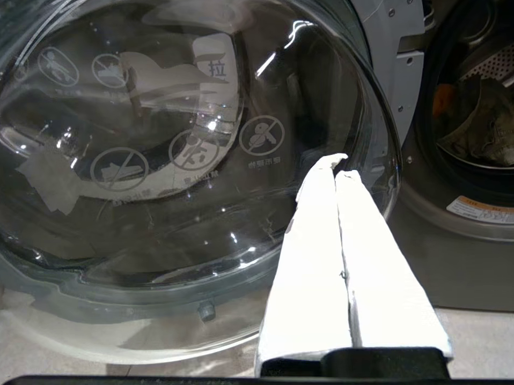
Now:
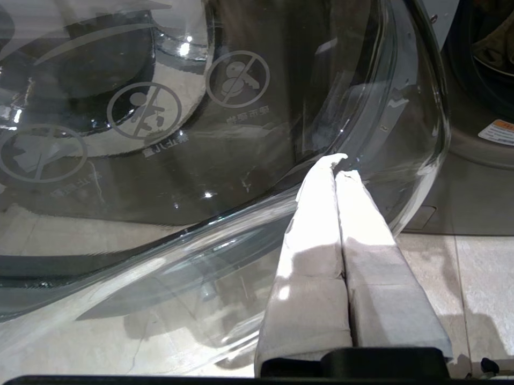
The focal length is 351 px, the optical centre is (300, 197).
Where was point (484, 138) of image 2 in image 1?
[452, 211]
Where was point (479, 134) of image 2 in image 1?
[447, 208]
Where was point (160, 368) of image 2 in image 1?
out of view
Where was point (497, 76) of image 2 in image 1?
[460, 163]
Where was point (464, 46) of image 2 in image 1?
[429, 135]
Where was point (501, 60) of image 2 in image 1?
[465, 153]
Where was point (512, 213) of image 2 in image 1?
[483, 285]
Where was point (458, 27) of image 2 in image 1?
[423, 120]
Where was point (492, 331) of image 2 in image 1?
out of view
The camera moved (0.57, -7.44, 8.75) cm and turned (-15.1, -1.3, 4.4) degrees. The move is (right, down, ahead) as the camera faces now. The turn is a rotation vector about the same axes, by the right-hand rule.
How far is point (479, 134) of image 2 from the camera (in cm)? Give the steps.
Match in image 1: (447, 208)
Lens distortion: small
Without the rotation = (447, 208) rotated by (15.1, 1.3, -4.4) degrees = (458, 101)
Parallax in y = 101 − 134 = -33 px
Pixels from centre = 101 − 197 = -96 px
Depth = (focal length × move down − pixels from centre × move ahead) ÷ parallax = (351 × (-7.44) − (-96) × 8.75) ÷ (-33) = (-2611.44 − (-840)) ÷ (-33) = -1771.44 ÷ (-33) = 53.7 cm
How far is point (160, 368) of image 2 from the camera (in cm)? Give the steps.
Match in image 1: out of view, so can't triangulate
Depth ≈ 69.2 cm
